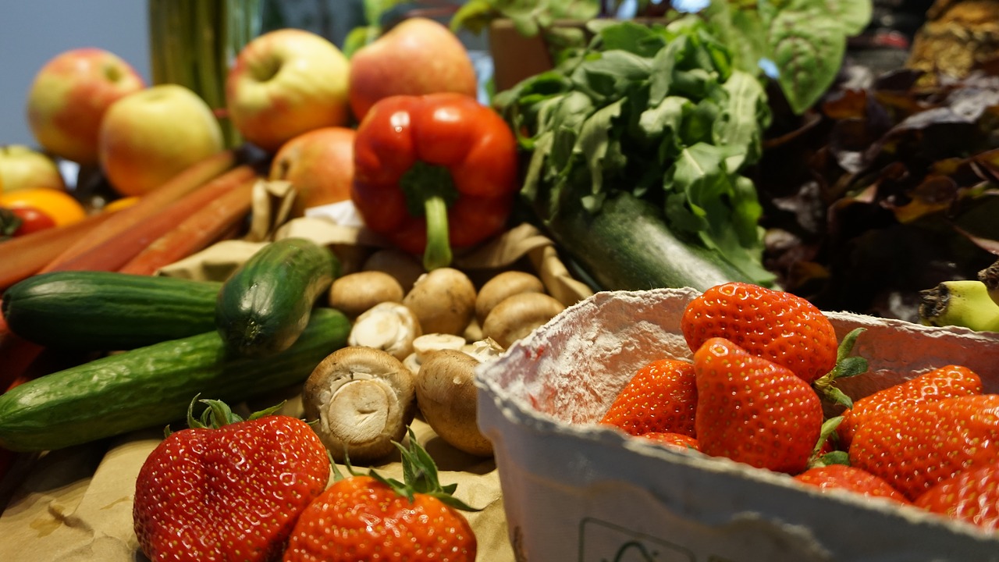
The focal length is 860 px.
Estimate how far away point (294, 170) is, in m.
0.496
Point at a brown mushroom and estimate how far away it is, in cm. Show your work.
Position in the image: (360, 402)
Opposite edges: (357, 461), (363, 347)
Size in pixels = sqrt((363 - 357)**2 + (461 - 347)**2) = 114 px
Actual size ~ 4.4 cm
Distance from the camera = focal length * actual size / size in pixels = 860 * 4.4 / 114 = 33.2 cm
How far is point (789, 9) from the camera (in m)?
0.471
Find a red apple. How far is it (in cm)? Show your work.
Position in the image: (410, 64)
Opposite edges: (350, 79), (467, 51)
Size in pixels = sqrt((467 - 350)**2 + (79 - 51)**2) = 120 px
Actual size ~ 7.1 cm
Distance from the camera = focal length * actual size / size in pixels = 860 * 7.1 / 120 = 50.9 cm
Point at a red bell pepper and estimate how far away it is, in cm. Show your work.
Position in the image: (435, 173)
Opposite edges: (359, 125), (506, 219)
Size in pixels = sqrt((506 - 359)**2 + (219 - 125)**2) = 174 px
Actual size ~ 8.9 cm
Distance from the camera = focal length * actual size / size in pixels = 860 * 8.9 / 174 = 44.0 cm
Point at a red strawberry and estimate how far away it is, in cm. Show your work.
Position in the image: (764, 326)
Opposite edges: (688, 304), (837, 348)
Size in pixels = sqrt((837 - 688)**2 + (348 - 304)**2) = 155 px
Actual size ~ 4.6 cm
Distance from the camera = focal length * actual size / size in pixels = 860 * 4.6 / 155 = 25.5 cm
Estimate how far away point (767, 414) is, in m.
0.235
